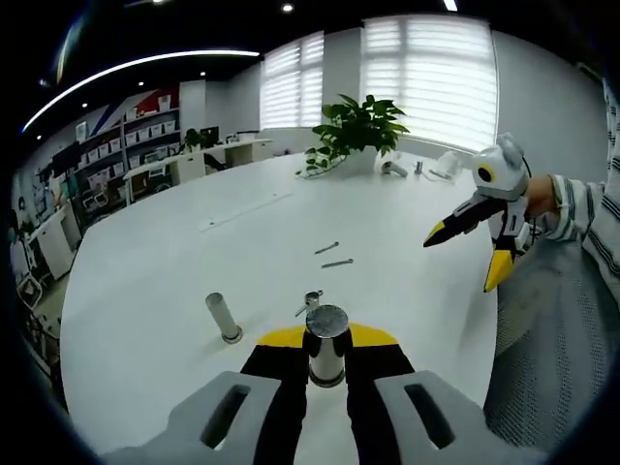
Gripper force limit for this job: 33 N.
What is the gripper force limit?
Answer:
The gripper force limit is 33 N.
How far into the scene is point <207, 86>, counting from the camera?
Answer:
366.0 cm or so.
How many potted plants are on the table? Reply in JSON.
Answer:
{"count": 1}
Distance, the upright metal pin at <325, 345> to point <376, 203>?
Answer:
Just about 50.1 cm.
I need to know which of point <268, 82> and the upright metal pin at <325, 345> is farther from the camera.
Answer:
Point <268, 82> is more distant.
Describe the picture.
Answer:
A gripper with yellow-tipped jaws is around an upright cylinder on a white table with small metal parts and a plant, while a person at the right holds another gripper in an office-like room.
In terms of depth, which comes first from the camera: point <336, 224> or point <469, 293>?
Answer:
Point <469, 293> is closest.
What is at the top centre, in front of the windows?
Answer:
It is a leafy green plant.
